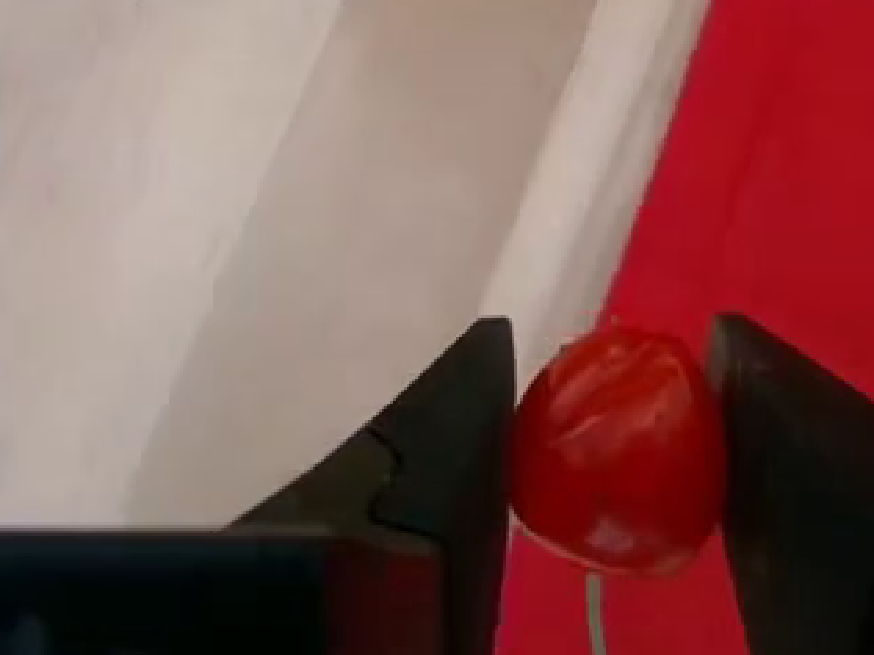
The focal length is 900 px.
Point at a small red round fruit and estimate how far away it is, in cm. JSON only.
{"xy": [618, 438], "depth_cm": 8.7}
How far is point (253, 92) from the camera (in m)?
0.17
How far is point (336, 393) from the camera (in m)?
0.16
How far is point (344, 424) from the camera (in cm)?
15.6
